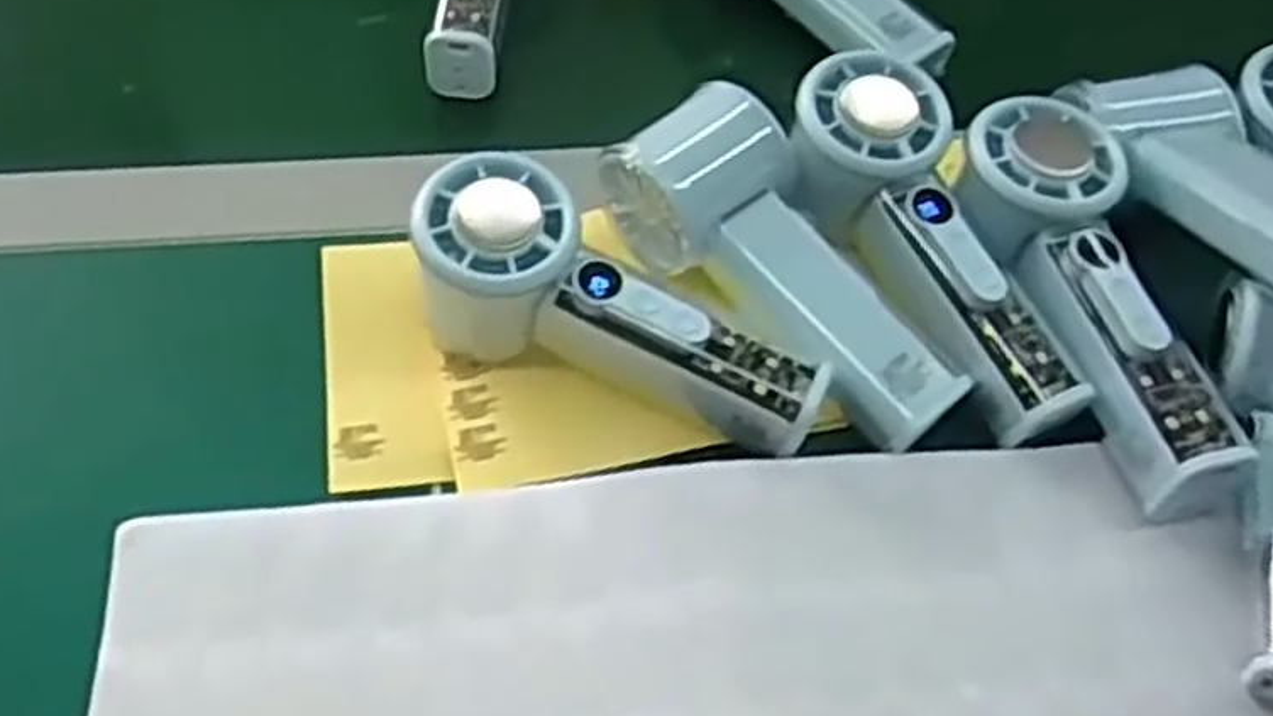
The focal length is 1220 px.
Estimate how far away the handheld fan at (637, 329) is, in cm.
43.7
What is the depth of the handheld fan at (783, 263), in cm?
45.7
